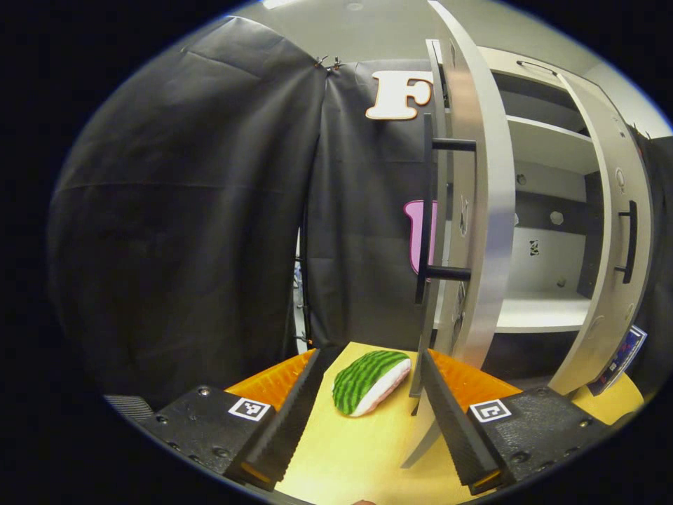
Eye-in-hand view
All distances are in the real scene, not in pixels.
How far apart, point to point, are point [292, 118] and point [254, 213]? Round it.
35 centimetres.

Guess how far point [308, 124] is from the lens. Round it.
61 centimetres.

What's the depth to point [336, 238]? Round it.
74 centimetres.

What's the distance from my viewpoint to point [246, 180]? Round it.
47 centimetres.

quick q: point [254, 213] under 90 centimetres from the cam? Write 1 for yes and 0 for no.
1

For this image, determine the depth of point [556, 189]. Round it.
39 centimetres.

